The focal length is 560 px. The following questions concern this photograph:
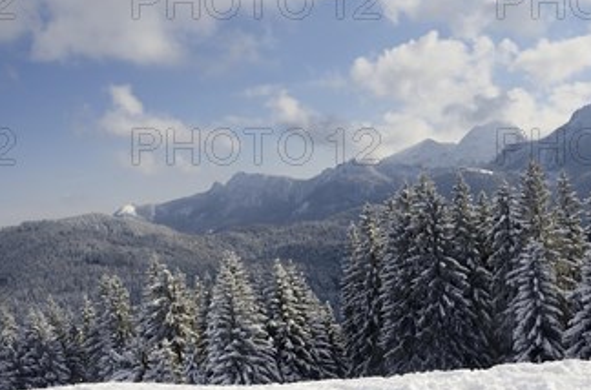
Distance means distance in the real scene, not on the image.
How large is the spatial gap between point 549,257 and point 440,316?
726 centimetres

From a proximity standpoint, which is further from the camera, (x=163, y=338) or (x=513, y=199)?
(x=163, y=338)

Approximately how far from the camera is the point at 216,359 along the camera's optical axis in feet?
113

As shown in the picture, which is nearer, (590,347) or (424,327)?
(590,347)

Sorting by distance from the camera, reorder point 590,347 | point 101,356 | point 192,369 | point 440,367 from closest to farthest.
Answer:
point 590,347
point 440,367
point 192,369
point 101,356

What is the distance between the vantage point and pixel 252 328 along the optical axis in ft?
115

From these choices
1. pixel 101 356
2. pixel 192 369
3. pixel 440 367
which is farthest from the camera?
pixel 101 356

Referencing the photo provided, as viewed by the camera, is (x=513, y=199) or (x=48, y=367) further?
(x=48, y=367)

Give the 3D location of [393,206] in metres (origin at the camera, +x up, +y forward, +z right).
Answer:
(-0.85, 38.24, 6.75)

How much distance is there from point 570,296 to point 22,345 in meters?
45.3

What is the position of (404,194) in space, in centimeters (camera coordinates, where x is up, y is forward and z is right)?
(3, 3616, 710)

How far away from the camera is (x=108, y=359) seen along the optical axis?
149 ft

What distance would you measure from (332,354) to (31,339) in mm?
27745

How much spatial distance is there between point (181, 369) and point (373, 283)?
46.3 feet

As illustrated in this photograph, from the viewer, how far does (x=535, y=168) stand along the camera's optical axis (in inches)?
1400

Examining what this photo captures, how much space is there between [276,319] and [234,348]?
494 cm

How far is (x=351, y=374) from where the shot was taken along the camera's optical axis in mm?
40165

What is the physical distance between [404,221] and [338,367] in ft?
47.1

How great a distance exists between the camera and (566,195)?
37.0 meters

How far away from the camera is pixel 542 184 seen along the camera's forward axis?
35.1 meters

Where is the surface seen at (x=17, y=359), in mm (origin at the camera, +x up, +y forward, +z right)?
(-14653, 50168, -24559)

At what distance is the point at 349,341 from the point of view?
40.3 meters

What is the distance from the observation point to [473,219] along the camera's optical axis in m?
35.4
